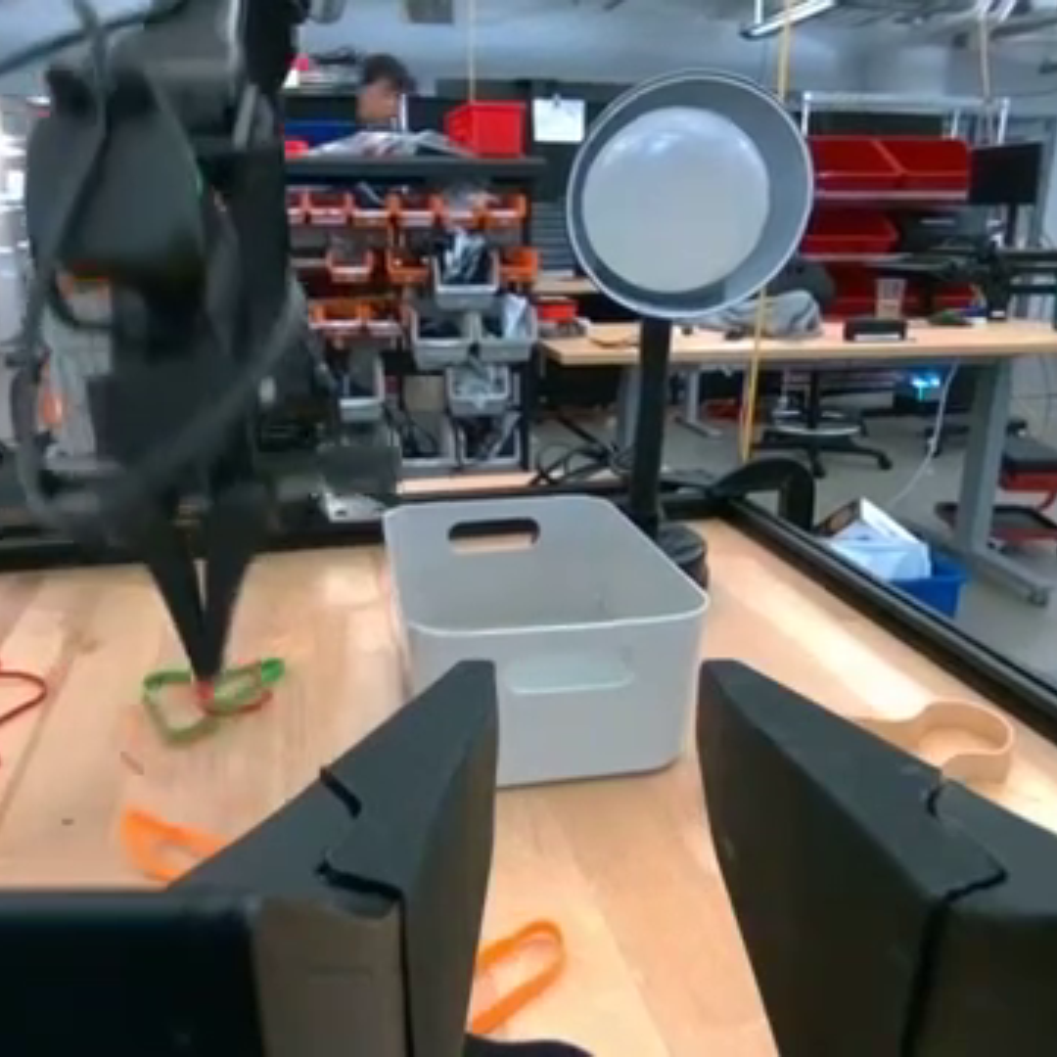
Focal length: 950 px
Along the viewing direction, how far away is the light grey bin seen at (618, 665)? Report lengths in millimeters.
The light grey bin seen at (618, 665) sits about 418 mm away.
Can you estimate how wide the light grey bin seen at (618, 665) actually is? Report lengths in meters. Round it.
Something like 0.13 m.
